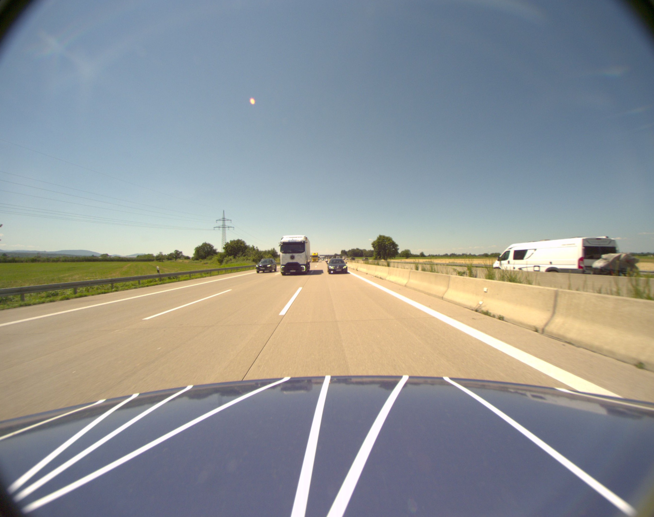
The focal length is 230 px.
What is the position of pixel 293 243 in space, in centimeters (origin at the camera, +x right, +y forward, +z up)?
(-331, 2188, 167)

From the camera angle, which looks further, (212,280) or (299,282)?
(212,280)

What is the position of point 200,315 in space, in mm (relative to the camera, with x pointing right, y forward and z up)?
(-3977, 7169, -1691)

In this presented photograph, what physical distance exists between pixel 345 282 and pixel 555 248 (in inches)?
468

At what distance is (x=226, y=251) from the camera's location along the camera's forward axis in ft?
260

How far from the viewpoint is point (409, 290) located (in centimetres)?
1050

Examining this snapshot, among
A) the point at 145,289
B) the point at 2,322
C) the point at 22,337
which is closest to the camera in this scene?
the point at 22,337

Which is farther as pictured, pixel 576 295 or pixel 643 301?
pixel 576 295

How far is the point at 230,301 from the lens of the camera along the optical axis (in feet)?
31.3

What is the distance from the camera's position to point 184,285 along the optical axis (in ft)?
53.4

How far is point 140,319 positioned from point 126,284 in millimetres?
14464

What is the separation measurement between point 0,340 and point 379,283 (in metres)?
13.5

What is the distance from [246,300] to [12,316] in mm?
7835

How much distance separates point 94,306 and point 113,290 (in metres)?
5.15

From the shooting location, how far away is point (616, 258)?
1010 centimetres

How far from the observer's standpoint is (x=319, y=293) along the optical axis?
35.5 ft

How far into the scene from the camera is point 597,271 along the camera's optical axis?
10.7 metres

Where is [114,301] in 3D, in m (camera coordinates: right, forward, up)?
(-9.70, 10.44, -1.83)

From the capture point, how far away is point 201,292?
12.5 meters

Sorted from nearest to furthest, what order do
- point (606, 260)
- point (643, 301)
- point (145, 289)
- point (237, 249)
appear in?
point (643, 301) < point (606, 260) < point (145, 289) < point (237, 249)

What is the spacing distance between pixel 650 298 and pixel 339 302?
22.8 feet

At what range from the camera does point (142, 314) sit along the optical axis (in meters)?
7.53

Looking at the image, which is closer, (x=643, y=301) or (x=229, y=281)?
(x=643, y=301)
